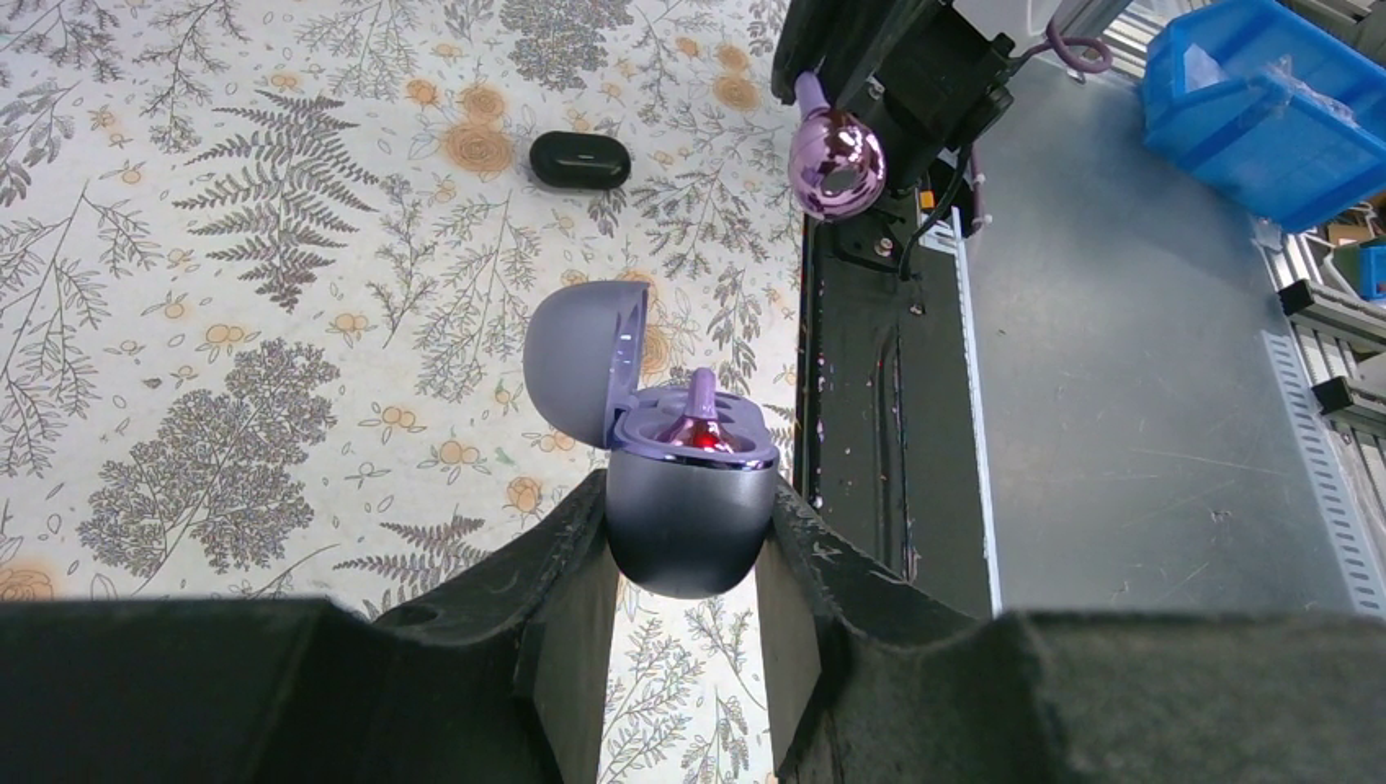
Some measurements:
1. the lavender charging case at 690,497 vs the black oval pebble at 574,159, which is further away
black oval pebble
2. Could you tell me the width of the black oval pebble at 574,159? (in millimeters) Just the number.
37
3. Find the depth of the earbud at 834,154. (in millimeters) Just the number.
110
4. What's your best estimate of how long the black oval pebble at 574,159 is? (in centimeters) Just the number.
7
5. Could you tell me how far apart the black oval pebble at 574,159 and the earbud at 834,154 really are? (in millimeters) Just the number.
376
